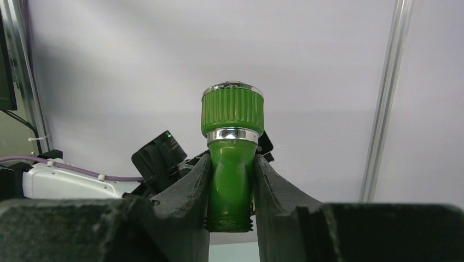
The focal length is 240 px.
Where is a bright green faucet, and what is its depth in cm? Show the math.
Pixel: (232, 114)
Opposite edges: (232, 81), (232, 231)
Span in the image = 231 - 81 = 150 px
Physical span ≈ 7.6 cm
Depth = focal length · physical span / span in the image = 240 · 7.6 / 150 = 12.2 cm
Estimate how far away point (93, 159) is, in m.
0.70
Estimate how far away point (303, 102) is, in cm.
72.8
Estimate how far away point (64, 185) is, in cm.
37.2
